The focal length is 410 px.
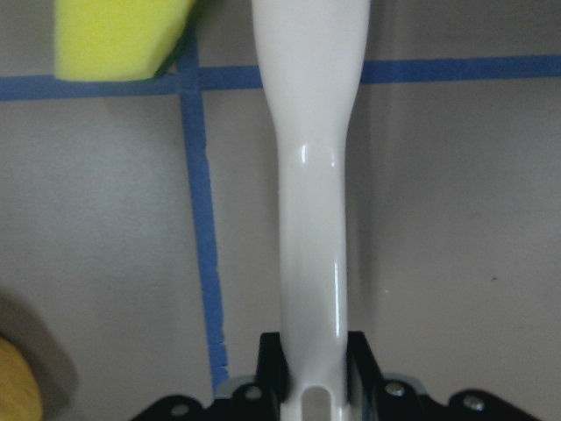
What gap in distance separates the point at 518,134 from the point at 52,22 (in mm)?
216

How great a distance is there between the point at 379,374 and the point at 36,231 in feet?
0.543

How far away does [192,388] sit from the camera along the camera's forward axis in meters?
0.223

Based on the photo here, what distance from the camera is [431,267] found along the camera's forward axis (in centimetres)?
21.3

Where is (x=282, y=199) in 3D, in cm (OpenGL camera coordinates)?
(-0.1, 0.3, -14.1)

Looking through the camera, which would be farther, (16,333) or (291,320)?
(16,333)

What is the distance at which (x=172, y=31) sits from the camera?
0.154 meters

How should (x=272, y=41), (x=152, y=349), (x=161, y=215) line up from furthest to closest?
(x=152, y=349) > (x=161, y=215) > (x=272, y=41)

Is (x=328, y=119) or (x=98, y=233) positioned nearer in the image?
(x=328, y=119)

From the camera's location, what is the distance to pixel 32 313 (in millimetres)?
202

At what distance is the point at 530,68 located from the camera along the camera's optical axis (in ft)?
0.617

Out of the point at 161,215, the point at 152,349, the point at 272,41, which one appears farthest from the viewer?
the point at 152,349

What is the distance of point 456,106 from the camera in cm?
19.0

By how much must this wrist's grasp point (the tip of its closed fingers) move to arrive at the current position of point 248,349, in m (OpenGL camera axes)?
(-0.031, -0.016, -0.059)

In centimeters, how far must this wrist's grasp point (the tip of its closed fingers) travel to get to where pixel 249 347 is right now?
6.7

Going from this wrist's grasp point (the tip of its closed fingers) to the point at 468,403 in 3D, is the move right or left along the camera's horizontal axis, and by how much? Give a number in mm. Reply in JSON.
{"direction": "right", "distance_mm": 37}

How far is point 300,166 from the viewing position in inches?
5.38

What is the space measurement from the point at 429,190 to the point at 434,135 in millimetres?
27

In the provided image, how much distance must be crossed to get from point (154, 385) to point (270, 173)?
133mm

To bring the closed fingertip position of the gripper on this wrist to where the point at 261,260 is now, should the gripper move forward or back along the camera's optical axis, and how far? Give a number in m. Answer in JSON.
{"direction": "forward", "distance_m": 0.045}

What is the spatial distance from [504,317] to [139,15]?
0.232 metres

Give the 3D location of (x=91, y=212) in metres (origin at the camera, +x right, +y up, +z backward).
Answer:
(-0.091, -0.002, -0.190)

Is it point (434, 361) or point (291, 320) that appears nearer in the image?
point (291, 320)

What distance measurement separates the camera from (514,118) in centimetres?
19.4

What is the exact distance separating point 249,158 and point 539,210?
0.498 ft

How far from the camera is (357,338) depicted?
0.150 m

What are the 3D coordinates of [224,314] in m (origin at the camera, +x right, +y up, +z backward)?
(-0.032, -0.056, -0.211)
